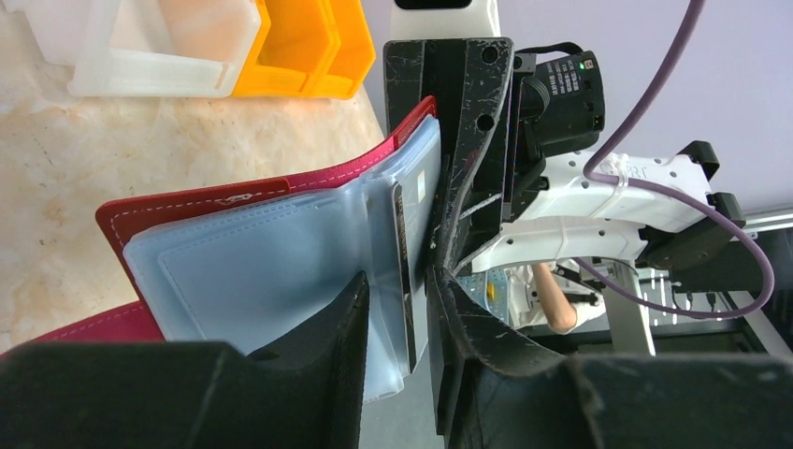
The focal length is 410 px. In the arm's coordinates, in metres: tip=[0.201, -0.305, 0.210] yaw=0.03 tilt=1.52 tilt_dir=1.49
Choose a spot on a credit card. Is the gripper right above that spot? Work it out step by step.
Credit card: pixel (408, 234)
Spot straight below the gripper: (403, 276)
Error right in the image ≈ -0.010 m
Error up in the image ≈ 0.010 m
Image right, in the arm's axes = (cos(yaw), sin(yaw)) = (cos(0.03), sin(0.03)) = (1.000, 0.030)
Image up, in the arm's axes = (-sin(yaw), cos(yaw)) = (-0.030, 1.000)
Move = error right * image right + error up * image up = -0.010 * (1.000, 0.030) + 0.010 * (-0.030, 1.000) = (-0.010, 0.010) m
Target = tip + move = (0.201, -0.305) + (-0.010, 0.010) = (0.191, -0.295) m
Distance to move = sqrt((-0.010)^2 + 0.010^2) = 0.014 m
Lined up (within 0.02 m)? 0.014 < 0.02, so yes
